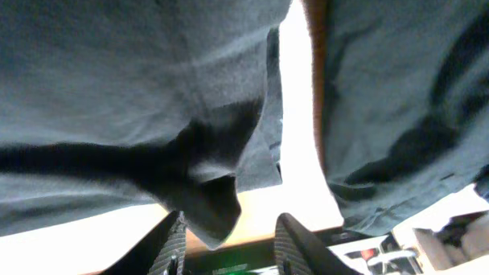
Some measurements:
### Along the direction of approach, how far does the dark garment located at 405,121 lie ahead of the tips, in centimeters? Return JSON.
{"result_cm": 4.1}

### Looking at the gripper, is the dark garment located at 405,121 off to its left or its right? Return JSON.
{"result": "right"}

